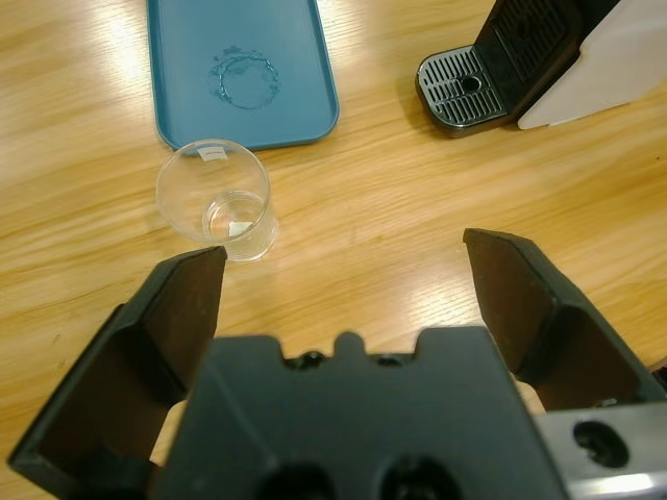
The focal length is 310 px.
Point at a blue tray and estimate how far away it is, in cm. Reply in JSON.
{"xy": [242, 69], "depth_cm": 30.8}
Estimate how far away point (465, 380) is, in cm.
4.8
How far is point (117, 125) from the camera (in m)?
0.288
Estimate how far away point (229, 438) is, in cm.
4.3
